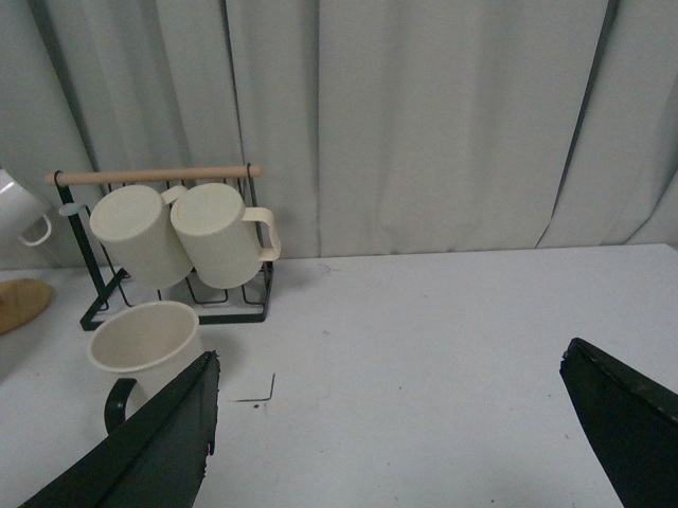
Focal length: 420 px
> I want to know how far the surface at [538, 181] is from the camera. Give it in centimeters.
59.1 cm.
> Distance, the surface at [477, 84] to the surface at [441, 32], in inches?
3.0 in.
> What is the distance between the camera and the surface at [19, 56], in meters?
0.456 m.
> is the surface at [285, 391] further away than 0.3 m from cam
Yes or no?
Yes.
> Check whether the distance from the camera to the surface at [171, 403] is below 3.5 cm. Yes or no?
No.
